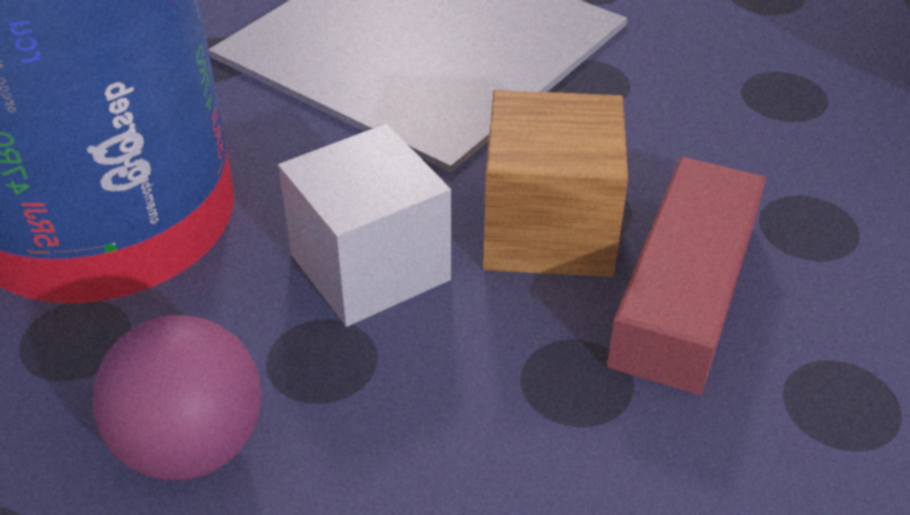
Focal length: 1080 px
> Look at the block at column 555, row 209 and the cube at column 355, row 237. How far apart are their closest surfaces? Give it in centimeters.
0.9
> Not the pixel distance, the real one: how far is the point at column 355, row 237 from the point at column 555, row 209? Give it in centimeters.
4.9
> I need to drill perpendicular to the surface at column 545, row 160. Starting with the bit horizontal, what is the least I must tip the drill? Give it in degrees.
90
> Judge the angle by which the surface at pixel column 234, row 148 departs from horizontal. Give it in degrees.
0
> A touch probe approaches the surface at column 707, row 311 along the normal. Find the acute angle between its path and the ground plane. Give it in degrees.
90
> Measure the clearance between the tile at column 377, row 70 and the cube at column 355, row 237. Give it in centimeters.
2.3
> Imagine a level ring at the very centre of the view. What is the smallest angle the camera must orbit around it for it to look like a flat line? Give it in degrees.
44
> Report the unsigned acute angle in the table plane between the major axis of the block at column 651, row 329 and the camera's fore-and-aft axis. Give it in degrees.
22
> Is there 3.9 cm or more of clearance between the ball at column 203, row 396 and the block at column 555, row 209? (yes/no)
Yes
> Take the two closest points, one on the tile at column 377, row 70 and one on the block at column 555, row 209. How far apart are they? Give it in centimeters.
1.2
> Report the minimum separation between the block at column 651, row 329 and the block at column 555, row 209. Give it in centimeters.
0.7
